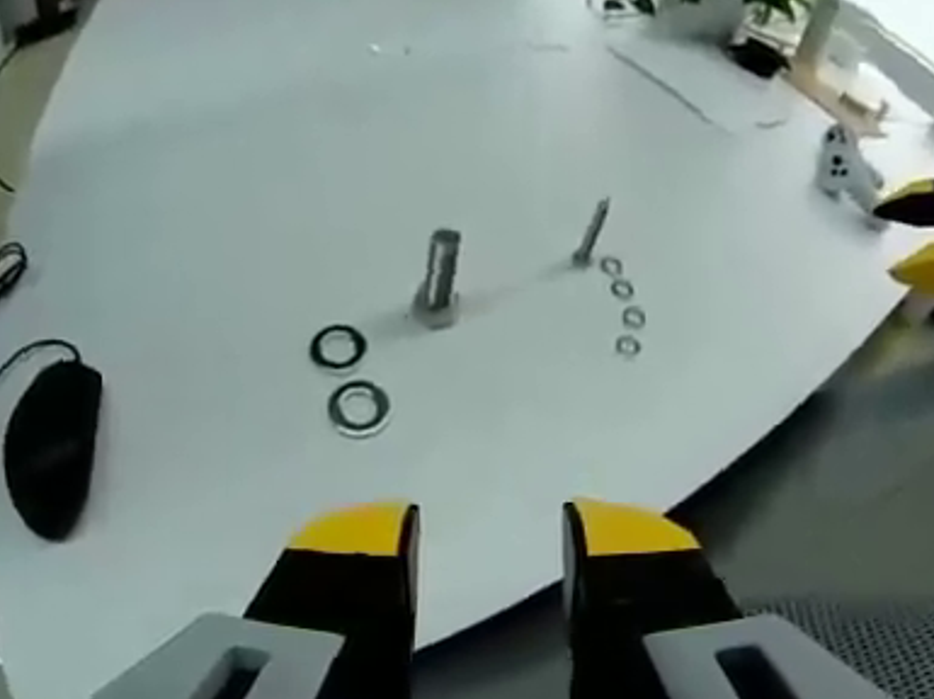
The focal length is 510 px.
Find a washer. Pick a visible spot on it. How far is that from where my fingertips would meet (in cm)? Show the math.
Where the fingertips would meet: at (472, 475), depth ≈ 12.4 cm
Washer: at (357, 428), depth ≈ 27.9 cm
Ahead = object depth - fingertip depth = 27.9 - 12.4 = 15.5 cm
Right of the fingertips ≈ -6.9 cm
Down from the fingertips ≈ 3.6 cm
Total distance = √(ahead² + right² + down²) = √(15.5² + (-6.9)² + 3.6²) = 17.3 cm
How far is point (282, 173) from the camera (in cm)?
41.7
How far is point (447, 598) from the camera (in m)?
0.222
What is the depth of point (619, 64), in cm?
72.1
